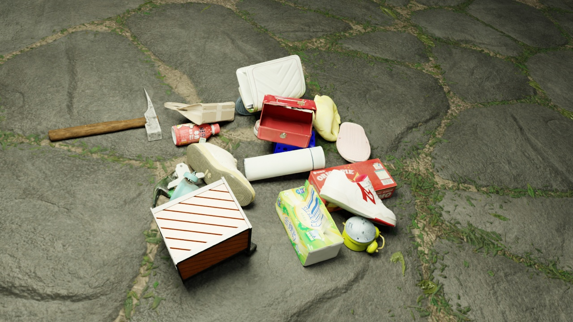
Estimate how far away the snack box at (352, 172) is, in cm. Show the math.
Edges: (317, 191), (390, 175)
Actual size across the line of sight ≈ 21.8 cm
Apparent size = sqrt((390 - 317)^2 + (191 - 175)^2) = 75 px
Focal length ≈ 410 px
Distance = focal length * actual size / apparent size = 410 * 21.8 / 75 = 119.2 cm
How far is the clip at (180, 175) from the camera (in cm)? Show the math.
Edges: (167, 186), (204, 174)
Actual size across the line of sight ≈ 10.6 cm
Apparent size = sqrt((204 - 167)^2 + (186 - 174)^2) = 39 px
Distance = focal length * actual size / apparent size = 410 * 10.6 / 39 = 111.4 cm
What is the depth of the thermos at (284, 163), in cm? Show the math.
Edges: (244, 170), (324, 156)
Actual size across the line of sight ≈ 23.3 cm
Apparent size = sqrt((324 - 244)^2 + (170 - 156)^2) = 81 px
Distance = focal length * actual size / apparent size = 410 * 23.3 / 81 = 117.9 cm
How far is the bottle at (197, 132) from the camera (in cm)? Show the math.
Edges: (171, 136), (220, 127)
Actual size across the line of sight ≈ 14.6 cm
Apparent size = sqrt((220 - 171)^2 + (136 - 127)^2) = 50 px
Distance = focal length * actual size / apparent size = 410 * 14.6 / 50 = 119.7 cm
